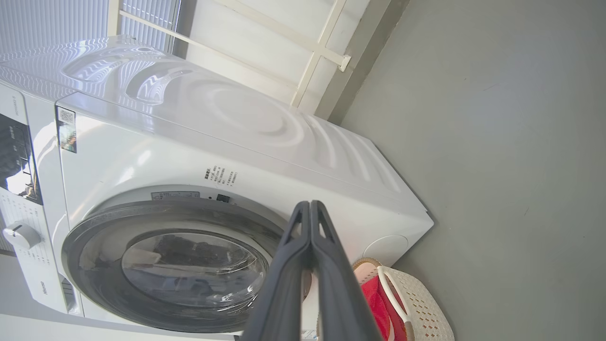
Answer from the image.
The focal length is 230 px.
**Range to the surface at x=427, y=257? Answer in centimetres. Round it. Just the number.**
48

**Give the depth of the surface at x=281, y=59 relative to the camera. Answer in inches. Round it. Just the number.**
40

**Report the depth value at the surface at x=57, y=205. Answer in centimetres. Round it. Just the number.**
33

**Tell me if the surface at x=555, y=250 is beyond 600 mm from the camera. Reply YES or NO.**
NO.

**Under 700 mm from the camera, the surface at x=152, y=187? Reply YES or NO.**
YES.

